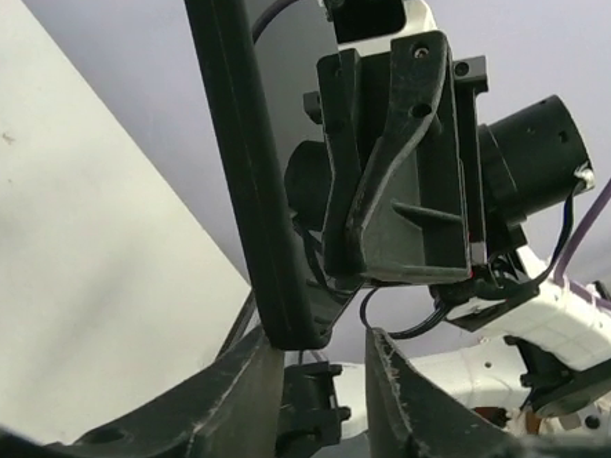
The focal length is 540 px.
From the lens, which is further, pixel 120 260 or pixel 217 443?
pixel 120 260

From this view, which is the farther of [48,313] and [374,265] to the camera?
[48,313]

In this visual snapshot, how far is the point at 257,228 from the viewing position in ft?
0.40

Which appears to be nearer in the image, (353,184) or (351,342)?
(353,184)

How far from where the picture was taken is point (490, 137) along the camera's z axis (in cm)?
29.0

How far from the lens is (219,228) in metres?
0.81

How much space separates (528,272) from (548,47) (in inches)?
16.72

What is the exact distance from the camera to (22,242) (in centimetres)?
50.2

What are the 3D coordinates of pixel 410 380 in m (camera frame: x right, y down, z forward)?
(0.020, 0.028, 0.098)

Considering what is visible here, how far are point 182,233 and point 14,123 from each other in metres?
0.23

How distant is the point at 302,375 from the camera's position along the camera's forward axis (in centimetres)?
52.5

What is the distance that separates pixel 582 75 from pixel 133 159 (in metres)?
0.58

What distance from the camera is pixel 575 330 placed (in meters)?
0.43

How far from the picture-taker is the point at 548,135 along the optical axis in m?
0.28

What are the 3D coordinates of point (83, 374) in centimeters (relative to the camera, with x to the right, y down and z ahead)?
(-19.6, 12.9, 48.1)

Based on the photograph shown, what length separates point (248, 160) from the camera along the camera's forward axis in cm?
11.6

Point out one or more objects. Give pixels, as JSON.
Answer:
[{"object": "phone case", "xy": [233, 145]}]
